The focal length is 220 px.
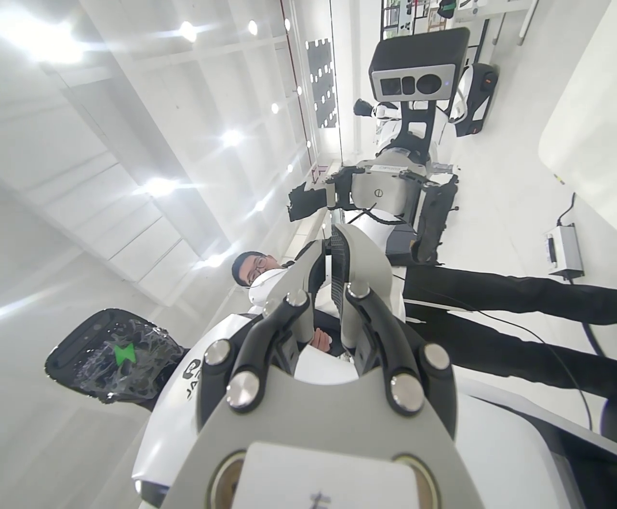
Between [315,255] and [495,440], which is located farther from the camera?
[495,440]

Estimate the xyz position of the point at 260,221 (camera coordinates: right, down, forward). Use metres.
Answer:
(-1.465, -0.361, 4.700)

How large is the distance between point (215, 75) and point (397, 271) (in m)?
4.351

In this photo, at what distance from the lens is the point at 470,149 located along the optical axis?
104.37 inches

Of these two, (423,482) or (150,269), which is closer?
(423,482)

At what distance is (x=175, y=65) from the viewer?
3001 mm

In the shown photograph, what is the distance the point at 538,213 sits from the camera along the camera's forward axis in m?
1.436

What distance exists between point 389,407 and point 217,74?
476.7cm

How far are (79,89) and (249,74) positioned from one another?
8.591 ft

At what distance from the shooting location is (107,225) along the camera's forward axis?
255.5 centimetres

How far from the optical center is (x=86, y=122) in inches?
91.95

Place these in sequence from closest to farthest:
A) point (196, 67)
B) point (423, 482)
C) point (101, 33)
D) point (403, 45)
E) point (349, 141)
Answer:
point (423, 482), point (403, 45), point (101, 33), point (196, 67), point (349, 141)

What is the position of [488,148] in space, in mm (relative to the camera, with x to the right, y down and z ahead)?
(1648, -915, 2197)

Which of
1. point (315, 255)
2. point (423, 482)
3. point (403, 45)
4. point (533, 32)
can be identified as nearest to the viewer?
point (423, 482)

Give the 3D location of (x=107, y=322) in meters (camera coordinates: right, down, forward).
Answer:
(-0.484, 0.187, 0.473)

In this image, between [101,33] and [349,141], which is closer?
[101,33]

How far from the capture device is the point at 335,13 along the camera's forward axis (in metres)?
4.592

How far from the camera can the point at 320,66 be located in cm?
527.1

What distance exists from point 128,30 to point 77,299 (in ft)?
10.428

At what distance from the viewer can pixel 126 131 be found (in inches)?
103.93

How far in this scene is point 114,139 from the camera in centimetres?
255.9

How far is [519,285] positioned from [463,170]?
8.447ft

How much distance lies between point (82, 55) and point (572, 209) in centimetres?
440.3
